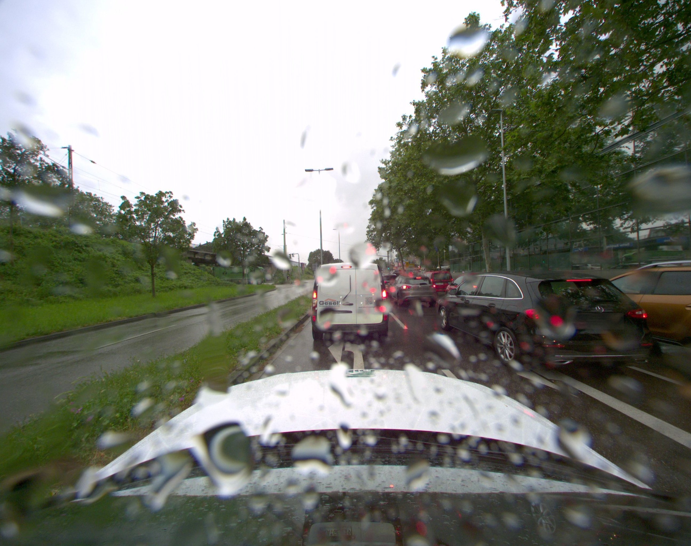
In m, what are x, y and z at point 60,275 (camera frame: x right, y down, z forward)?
(-18.19, 0.26, 16.21)

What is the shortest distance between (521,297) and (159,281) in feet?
93.5

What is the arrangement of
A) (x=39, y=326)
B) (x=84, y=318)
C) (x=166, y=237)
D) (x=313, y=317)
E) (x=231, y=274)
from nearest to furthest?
(x=313, y=317), (x=39, y=326), (x=84, y=318), (x=166, y=237), (x=231, y=274)

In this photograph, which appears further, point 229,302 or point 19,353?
point 229,302

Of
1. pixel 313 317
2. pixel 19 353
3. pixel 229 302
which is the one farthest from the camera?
pixel 229 302

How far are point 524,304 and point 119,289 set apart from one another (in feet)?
78.5

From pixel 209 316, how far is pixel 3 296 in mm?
10514

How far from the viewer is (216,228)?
31550mm

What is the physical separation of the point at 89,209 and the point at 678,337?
92.7 meters

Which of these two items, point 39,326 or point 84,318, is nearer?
point 39,326

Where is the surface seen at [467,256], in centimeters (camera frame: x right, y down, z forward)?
(1907, -235, 4213)

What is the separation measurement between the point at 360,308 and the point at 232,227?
3049cm

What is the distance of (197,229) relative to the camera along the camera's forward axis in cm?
1964

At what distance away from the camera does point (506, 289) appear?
4.35 metres

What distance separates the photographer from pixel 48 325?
8.66 metres

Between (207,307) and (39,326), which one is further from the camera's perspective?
(207,307)

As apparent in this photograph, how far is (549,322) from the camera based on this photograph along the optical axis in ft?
12.1

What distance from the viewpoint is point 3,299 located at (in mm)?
12351

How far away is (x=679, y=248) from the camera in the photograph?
14513 mm

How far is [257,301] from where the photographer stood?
677 inches

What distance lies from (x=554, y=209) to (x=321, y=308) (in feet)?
52.9

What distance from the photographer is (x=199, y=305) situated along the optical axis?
52.9 ft

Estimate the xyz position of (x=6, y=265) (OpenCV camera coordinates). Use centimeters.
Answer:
(-2113, -38, 1588)
